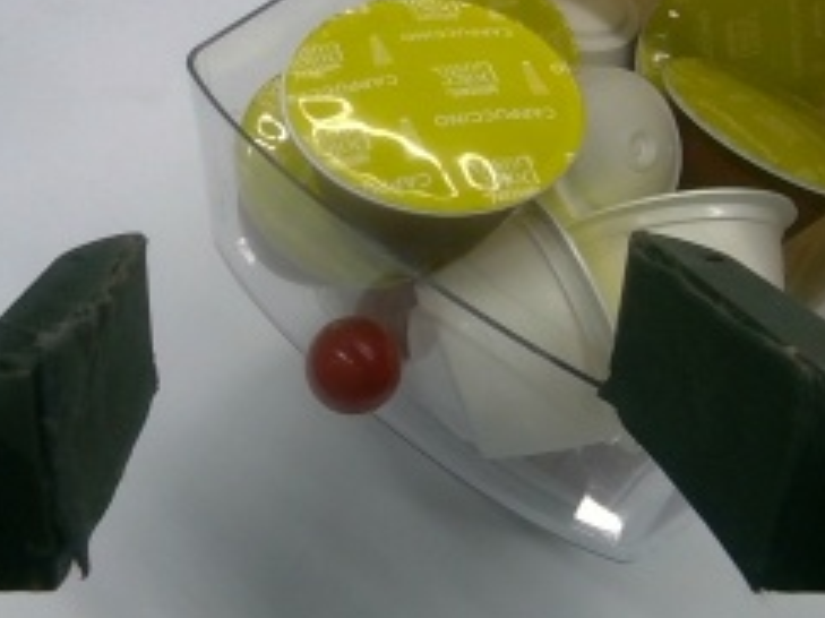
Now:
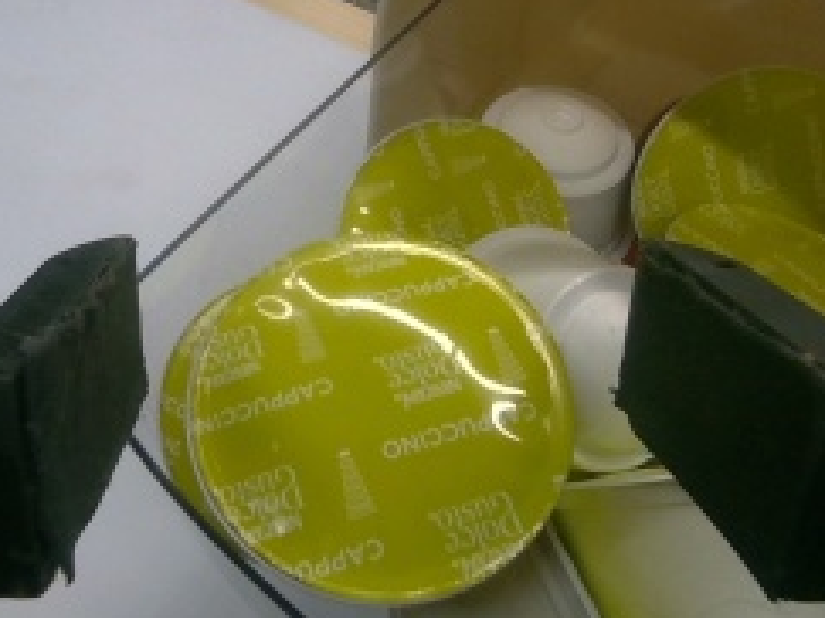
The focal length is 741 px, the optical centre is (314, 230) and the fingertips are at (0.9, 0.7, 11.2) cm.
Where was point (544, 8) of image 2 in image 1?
out of view
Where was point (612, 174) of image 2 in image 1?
[622, 36]
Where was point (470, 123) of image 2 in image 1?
out of view
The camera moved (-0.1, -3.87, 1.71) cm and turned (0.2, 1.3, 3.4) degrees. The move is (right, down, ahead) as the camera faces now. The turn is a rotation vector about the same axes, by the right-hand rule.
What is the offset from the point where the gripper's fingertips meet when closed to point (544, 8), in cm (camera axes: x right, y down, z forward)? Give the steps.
Same point in image 1: out of view, so can't triangulate
Depth: about 20.2 cm
Right of the camera = (x - centre x) * depth / focal length = (544 - 314) * 20.2 / 741 = 6.3 cm
Down from the camera = (y - centre y) * depth / focal length = (8 - 230) * 20.2 / 741 = -6.1 cm
Offset = (right, down, depth) - fingertips = (6.3, -6.1, 20.2) - (0.9, 0.7, 11.2) = (5.4, -6.8, 9.0) cm
If I closed now, would that point be between the fingertips? no
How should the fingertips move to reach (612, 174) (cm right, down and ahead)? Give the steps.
Same point in image 1: (622, 36)
Lens distortion: small
Without the rotation = (622, 36) rotated by (-0.2, -1.3, -3.4) degrees = (590, 23)
Shift in y = 23 - 174 = -151 px
Pixels from centre = 23 - 230 = -207 px
Depth = (focal length * move down - pixels from centre * move ahead) / shift = (741 * (-3.87) - (-207) * 1.71) / (-151) = (-2867.67 - (-353.97)) / (-151) = -2513.7 / (-151) = 16.6 cm
Right of the camera = (x - centre x) * depth / focal length = (612 - 314) * 16.6 / 741 = 6.7 cm
Down from the camera = (y - centre y) * depth / focal length = (174 - 230) * 16.6 / 741 = -1.3 cm
Offset = (right, down, depth) - fingertips = (6.7, -1.3, 16.6) - (0.9, 0.7, 11.2) = (5.8, -2.0, 5.4) cm
If I closed now, would that point be between the fingertips? no
